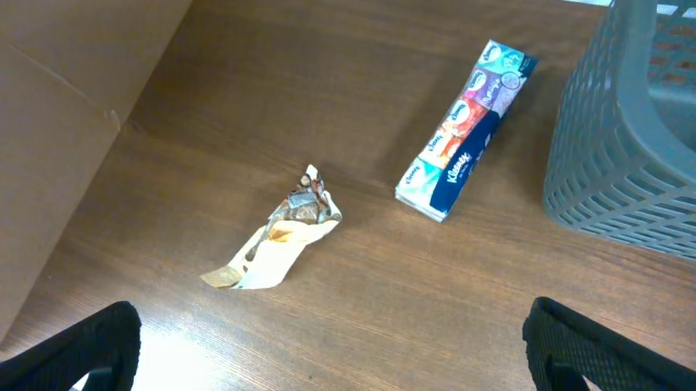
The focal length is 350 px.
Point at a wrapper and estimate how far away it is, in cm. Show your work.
Pixel: (306, 217)
Opposite edges: (233, 287), (326, 191)
Span in pixels = √((326 − 233)² + (287 − 191)²) = 134 px
True span ≈ 16.8 cm
Distance from the camera = focal length × true span ÷ span in pixels = 350 × 16.8 ÷ 134 = 43.9 cm
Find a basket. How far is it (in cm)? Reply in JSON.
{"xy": [620, 184], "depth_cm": 27.5}
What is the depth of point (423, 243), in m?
0.487
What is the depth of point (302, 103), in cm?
58.4
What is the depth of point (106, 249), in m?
0.547
